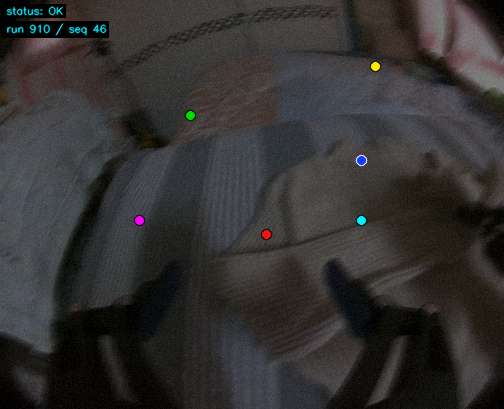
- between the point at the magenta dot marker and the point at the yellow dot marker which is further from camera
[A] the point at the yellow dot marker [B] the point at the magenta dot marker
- A
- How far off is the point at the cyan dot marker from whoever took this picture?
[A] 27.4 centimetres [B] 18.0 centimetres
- B
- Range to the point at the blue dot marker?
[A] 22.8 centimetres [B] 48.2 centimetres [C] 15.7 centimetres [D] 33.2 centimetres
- A
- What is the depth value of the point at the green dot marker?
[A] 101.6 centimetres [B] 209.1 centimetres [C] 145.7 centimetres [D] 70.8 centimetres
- A
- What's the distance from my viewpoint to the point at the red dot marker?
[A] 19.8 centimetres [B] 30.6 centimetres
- A
